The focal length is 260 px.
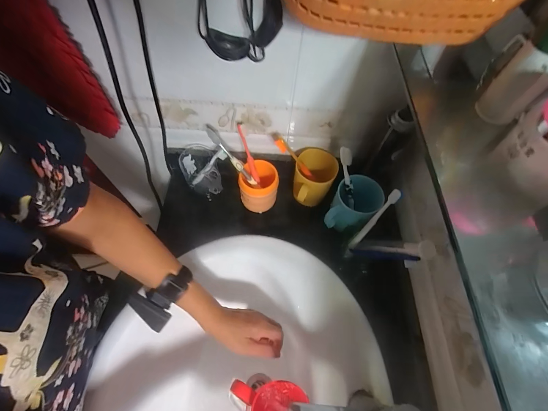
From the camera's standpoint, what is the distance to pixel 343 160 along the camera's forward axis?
1.475 ft

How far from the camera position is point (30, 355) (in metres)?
0.201

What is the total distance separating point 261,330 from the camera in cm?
40.8

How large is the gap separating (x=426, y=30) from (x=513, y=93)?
0.083 m

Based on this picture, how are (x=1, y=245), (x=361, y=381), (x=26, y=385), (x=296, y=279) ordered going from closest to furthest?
(x=1, y=245)
(x=26, y=385)
(x=361, y=381)
(x=296, y=279)

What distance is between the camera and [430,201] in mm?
399

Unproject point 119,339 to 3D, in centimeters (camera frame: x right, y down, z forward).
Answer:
(-25.3, 21.8, 41.9)

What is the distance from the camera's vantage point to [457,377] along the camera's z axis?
325 mm

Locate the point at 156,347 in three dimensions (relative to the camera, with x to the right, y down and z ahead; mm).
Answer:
(-208, 252, 455)

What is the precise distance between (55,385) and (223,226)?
0.446m

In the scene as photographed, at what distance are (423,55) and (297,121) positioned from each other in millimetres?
212

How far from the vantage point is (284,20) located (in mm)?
316

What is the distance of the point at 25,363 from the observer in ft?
0.651

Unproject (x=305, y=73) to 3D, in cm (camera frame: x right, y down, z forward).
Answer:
(5.6, -23.1, 45.1)

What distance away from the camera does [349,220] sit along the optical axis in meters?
0.482

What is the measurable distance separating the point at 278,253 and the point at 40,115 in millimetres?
391

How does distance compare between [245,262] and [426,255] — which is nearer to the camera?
[426,255]

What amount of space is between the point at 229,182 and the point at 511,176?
1.678ft

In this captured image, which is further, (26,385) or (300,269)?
(300,269)

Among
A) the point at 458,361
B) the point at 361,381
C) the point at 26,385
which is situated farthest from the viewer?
the point at 361,381

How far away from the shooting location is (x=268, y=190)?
0.485 meters

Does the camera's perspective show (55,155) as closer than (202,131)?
Yes

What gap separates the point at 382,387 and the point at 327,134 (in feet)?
1.442
